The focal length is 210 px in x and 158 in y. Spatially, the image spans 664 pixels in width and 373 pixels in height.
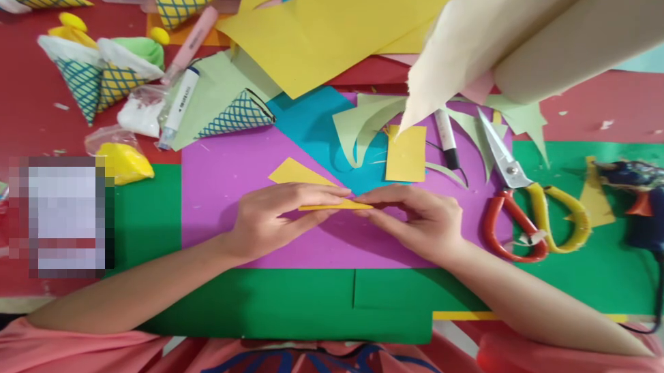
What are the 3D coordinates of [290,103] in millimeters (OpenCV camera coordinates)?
(-48, -123, 259)

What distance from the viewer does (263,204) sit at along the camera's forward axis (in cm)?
15.0

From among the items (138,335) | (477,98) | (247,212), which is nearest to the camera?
(247,212)

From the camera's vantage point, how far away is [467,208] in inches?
9.98

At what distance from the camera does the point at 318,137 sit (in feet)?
0.831

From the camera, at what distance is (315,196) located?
157 millimetres

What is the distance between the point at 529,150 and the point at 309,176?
257mm

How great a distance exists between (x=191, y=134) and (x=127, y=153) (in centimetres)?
6.8

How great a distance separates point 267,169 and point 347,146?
94 mm

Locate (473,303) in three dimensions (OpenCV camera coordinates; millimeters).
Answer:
(163, 178, 236)

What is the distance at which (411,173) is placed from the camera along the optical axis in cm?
24.8

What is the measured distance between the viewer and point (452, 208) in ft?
0.527

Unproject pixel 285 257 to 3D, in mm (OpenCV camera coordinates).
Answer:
(-52, 106, 224)

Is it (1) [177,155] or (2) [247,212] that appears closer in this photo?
(2) [247,212]

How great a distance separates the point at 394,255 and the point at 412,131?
184mm

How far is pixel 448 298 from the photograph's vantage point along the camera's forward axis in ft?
0.770

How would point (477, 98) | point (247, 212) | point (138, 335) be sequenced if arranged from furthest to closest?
point (477, 98)
point (138, 335)
point (247, 212)

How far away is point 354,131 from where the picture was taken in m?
0.233

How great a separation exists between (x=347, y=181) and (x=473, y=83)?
0.666 feet

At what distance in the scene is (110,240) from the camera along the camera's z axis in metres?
0.211

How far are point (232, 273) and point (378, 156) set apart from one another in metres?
0.234
